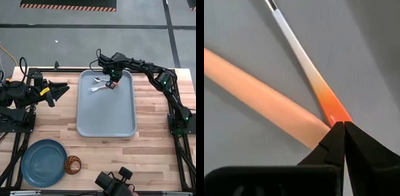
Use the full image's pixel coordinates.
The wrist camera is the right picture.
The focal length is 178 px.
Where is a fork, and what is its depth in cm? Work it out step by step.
Pixel: (244, 86)
Edge pixels: (228, 91), (242, 70)
Span in pixels = √((242 - 228)² + (91 - 70)²) = 25 px
Actual span ≈ 1.4 cm
Depth = focal length · actual span / span in pixels = 178 · 1.4 / 25 = 10.0 cm
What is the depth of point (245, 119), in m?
0.104
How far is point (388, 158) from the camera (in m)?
0.064
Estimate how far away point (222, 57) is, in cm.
9.2
